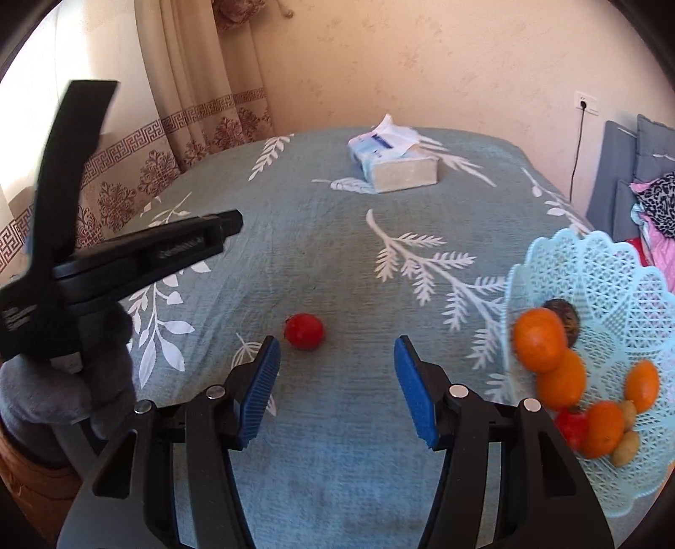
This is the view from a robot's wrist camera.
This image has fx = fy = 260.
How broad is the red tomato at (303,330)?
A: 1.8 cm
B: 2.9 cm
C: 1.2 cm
B
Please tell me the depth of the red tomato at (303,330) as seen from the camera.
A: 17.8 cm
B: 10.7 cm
A
